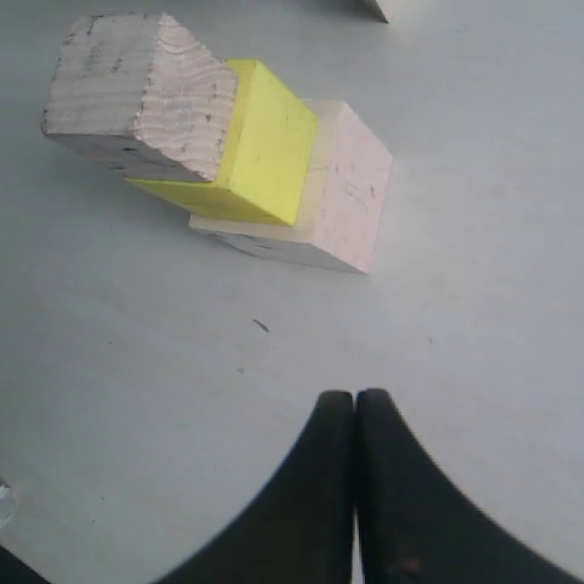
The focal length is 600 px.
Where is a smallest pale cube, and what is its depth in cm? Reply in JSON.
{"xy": [331, 236], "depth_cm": 31.9}
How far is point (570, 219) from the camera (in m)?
0.33
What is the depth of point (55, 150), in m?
0.52
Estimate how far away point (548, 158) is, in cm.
34.0
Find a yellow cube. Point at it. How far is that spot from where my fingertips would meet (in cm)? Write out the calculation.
Where the fingertips would meet: pixel (355, 435), depth ≈ 12.0 cm
Yellow cube: pixel (258, 185), depth ≈ 27.4 cm
Ahead = object depth - fingertip depth = 27.4 - 12.0 = 15.4 cm
Right of the fingertips ≈ -4.2 cm
Down from the fingertips ≈ -7.1 cm
Total distance = √(ahead² + right² + down²) = √(15.4² + (-4.2)² + (-7.1)²) = 17.5 cm
